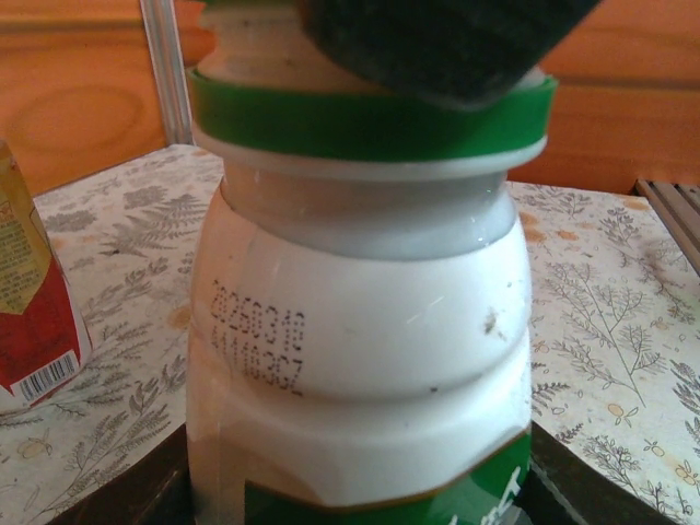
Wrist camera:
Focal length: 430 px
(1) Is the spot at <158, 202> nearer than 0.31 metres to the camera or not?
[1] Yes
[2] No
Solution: 2
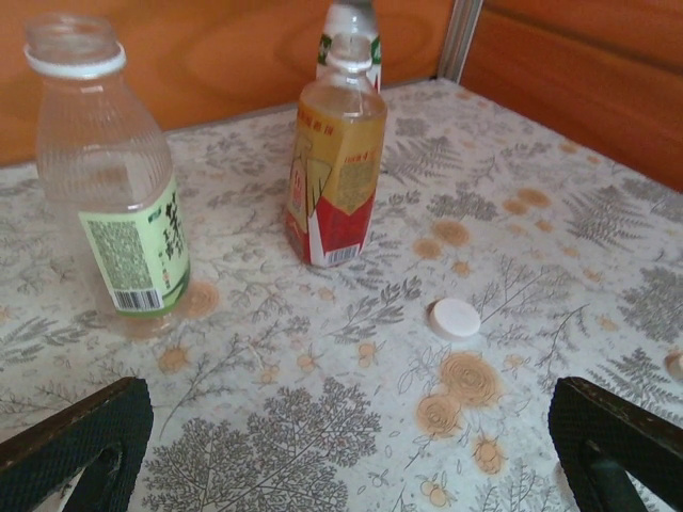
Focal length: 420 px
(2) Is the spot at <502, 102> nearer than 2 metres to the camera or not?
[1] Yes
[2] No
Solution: 1
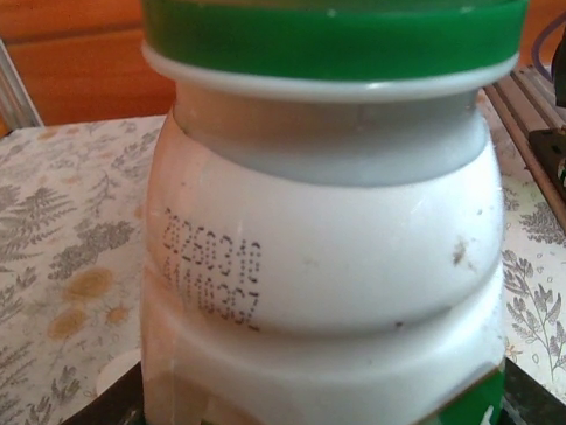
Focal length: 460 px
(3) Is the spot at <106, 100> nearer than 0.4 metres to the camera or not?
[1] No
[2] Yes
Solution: 1
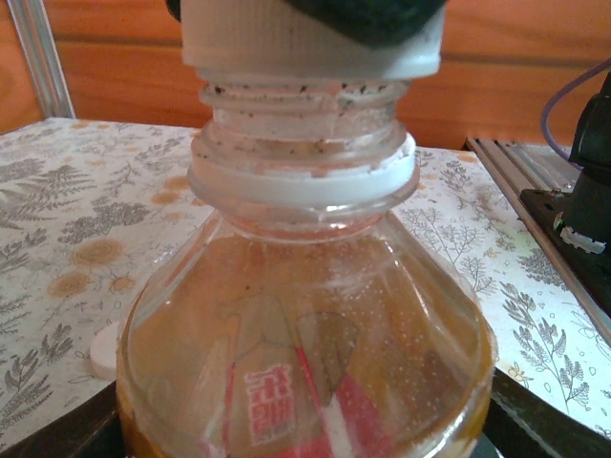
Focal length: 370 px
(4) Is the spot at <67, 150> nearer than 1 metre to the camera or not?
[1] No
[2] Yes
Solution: 2
